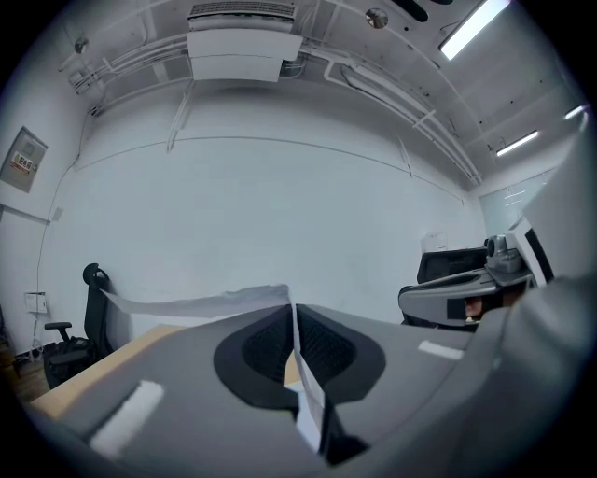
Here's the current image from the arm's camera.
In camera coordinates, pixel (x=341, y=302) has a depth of 37.1 inches.
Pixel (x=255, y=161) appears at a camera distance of 37.7 inches.
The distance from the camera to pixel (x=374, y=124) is 60.9 inches.
